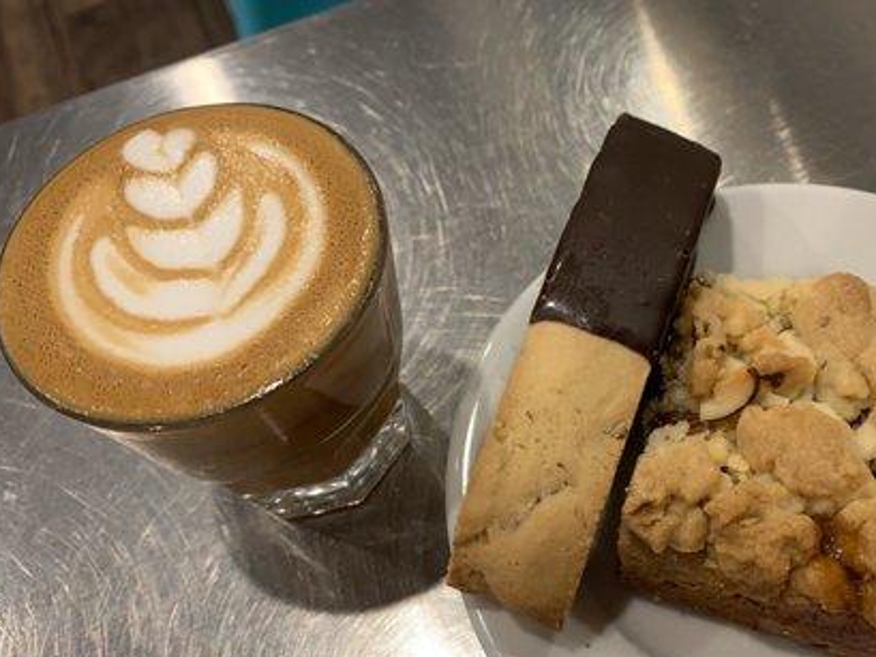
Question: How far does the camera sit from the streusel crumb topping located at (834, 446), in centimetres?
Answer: About 33.8 cm from the camera.

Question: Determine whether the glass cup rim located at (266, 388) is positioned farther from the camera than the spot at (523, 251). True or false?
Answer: False

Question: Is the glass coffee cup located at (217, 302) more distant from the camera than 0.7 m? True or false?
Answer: False

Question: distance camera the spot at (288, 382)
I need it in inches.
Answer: The camera is 12.5 in from the spot at (288, 382).

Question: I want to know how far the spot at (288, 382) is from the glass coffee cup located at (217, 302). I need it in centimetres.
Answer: Best guess: 2.3 cm.

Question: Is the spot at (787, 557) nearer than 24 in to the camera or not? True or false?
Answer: True

